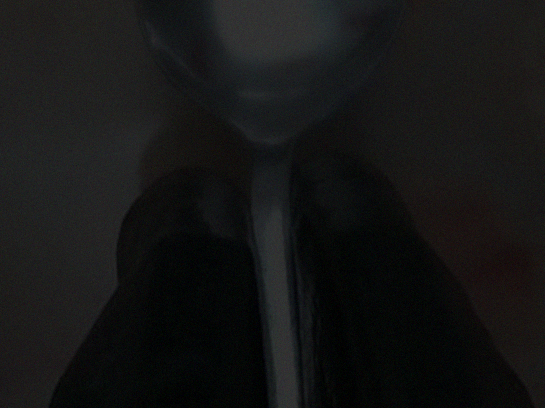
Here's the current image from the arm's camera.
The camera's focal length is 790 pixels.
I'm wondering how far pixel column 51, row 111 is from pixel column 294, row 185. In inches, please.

About 2.1 inches

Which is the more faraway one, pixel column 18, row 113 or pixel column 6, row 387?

Pixel column 18, row 113

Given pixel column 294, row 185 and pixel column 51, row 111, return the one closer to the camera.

Pixel column 294, row 185

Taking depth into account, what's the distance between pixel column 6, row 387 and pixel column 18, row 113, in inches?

About 1.9 inches

